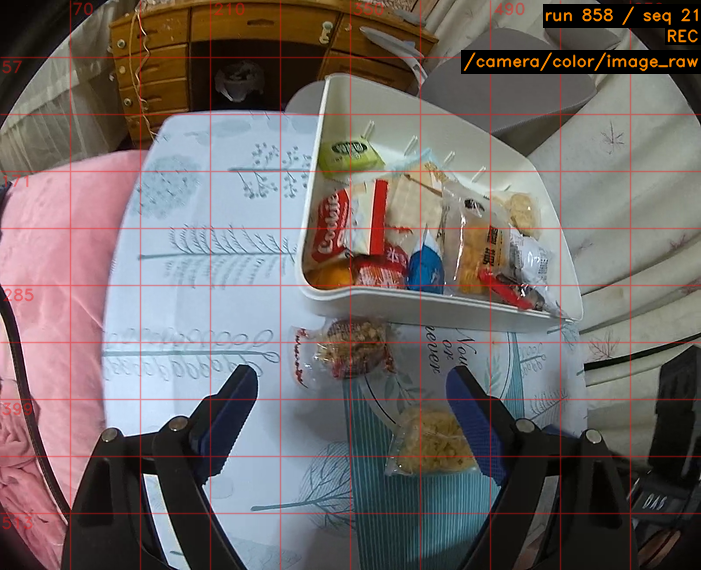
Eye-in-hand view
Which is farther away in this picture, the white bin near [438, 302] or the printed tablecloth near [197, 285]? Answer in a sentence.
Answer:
Of the pair the white bin near [438, 302] and the printed tablecloth near [197, 285], the one farther out is the printed tablecloth.
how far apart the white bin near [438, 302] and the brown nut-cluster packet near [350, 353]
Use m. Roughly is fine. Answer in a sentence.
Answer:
The actual distance between the white bin near [438, 302] and the brown nut-cluster packet near [350, 353] is close to 0.07 m.
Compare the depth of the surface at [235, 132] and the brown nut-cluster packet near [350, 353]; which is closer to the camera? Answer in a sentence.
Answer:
For the surface at [235, 132] versus the brown nut-cluster packet near [350, 353], closer to the camera is the brown nut-cluster packet near [350, 353].
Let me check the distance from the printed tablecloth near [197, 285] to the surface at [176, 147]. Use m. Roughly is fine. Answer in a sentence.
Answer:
The 3D distance between the printed tablecloth near [197, 285] and the surface at [176, 147] comes to 0.18 m.
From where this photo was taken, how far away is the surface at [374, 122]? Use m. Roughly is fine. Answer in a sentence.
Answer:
The surface at [374, 122] has a depth from the camera of 0.28 m.
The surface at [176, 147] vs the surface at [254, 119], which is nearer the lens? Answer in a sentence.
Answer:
Of the surface at [176, 147] and the surface at [254, 119], nearest the camera position is the surface at [176, 147].
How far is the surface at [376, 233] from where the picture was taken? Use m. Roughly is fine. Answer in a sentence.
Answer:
Looking through the camera, the surface at [376, 233] is about 0.18 m away.
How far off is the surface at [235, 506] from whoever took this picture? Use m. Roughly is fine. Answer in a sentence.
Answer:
The estimated depth of the surface at [235, 506] from the camera is 0.15 m.
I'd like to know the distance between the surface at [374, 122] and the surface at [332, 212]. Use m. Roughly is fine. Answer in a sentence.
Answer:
The distance of the surface at [374, 122] from the surface at [332, 212] is about 0.17 m.
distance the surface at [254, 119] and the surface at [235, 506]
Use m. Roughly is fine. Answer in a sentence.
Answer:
In the real scene, the surface at [254, 119] and the surface at [235, 506] are separated by 0.41 m, point to point.
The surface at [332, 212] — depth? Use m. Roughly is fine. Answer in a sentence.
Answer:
Relative to the camera, the surface at [332, 212] sits at a depth of 0.21 m.
